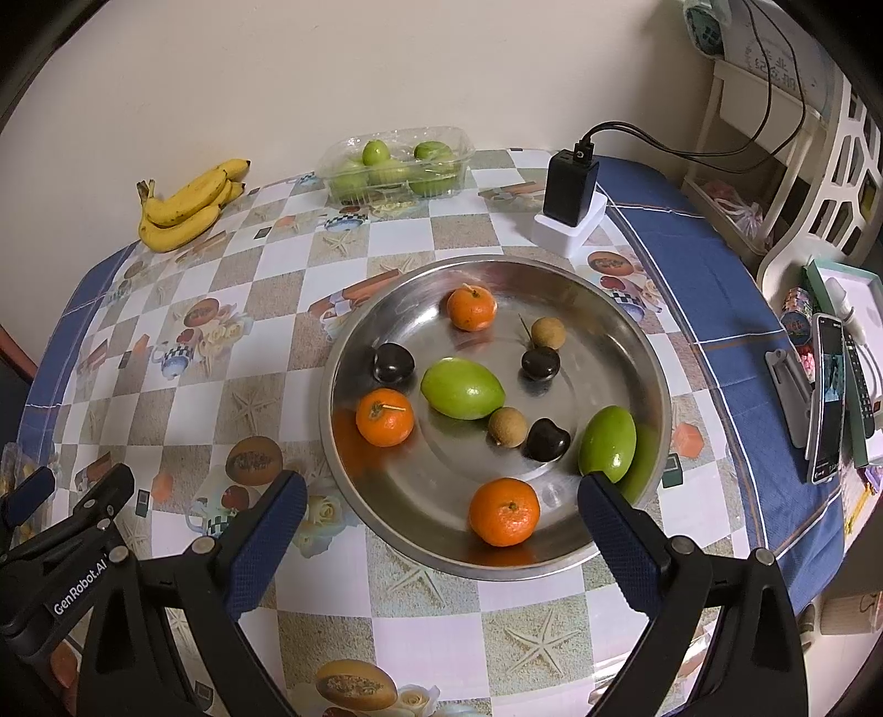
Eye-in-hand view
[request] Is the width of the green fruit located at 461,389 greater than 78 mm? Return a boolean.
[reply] false
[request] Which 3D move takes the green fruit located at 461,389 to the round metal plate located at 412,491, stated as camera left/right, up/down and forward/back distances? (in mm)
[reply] left: 31 mm / down: 66 mm / forward: 0 mm
